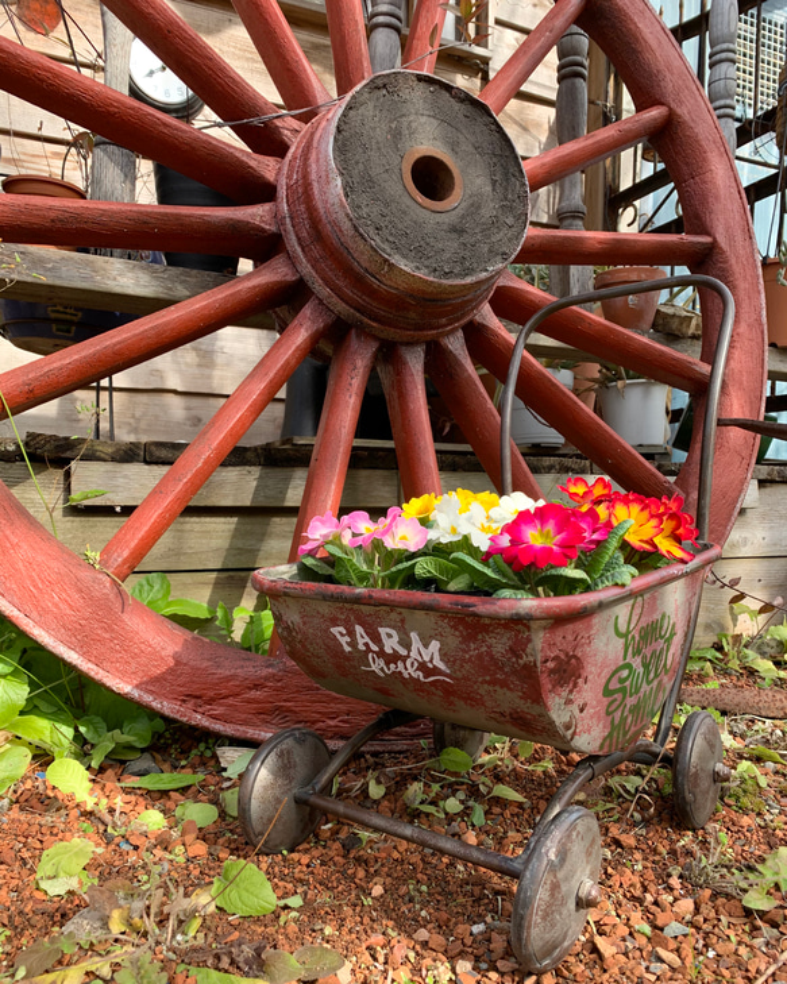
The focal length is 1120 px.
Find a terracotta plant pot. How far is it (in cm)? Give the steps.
Pixel: (633, 303)
Edge pixels: (624, 266), (637, 331)
Span in the image = √((637 - 624)² + (331 - 266)²) = 66 px
Real span ≈ 9.4 cm
Distance = focal length · real span / span in the image = 1120 · 9.4 / 66 = 159.5 cm
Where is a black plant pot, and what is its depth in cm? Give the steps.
Pixel: (191, 196)
Edge pixels: (170, 168), (215, 271)
Span in the image = √((215 - 170)² + (271 - 168)²) = 112 px
Real span ≈ 13.6 cm
Distance = focal length · real span / span in the image = 1120 · 13.6 / 112 = 136.0 cm
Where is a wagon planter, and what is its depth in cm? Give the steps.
Pixel: (500, 652)
Edge pixels: (281, 636), (678, 664)
Span in the image = √((678 - 281)² + (664 - 636)²) = 398 px
Real span ≈ 31.5 cm
Distance = focal length · real span / span in the image = 1120 · 31.5 / 398 = 88.6 cm
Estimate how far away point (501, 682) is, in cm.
86.0
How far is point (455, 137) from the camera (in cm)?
116.9
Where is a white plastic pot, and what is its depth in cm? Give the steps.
Pixel: (535, 423)
Edge pixels: (525, 443), (566, 369)
Span in the image = √((566 - 525)² + (443 - 369)²) = 85 px
Real span ≈ 12.6 cm
Distance = focal length · real span / span in the image = 1120 · 12.6 / 85 = 166.0 cm
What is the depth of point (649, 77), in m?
1.36
